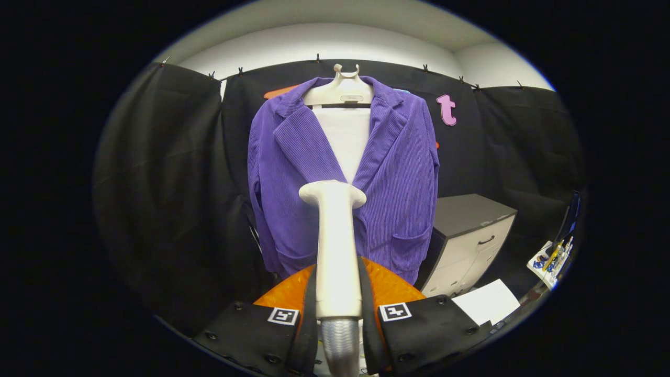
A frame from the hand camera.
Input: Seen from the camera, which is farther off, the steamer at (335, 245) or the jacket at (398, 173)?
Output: the jacket
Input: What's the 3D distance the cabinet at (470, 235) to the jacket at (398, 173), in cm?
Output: 38.7 cm
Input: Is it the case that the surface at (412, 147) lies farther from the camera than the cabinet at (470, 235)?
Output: no
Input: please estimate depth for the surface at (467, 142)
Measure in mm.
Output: 1028 mm
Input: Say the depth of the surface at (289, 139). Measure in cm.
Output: 29.8 cm
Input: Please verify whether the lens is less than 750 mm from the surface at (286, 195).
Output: yes
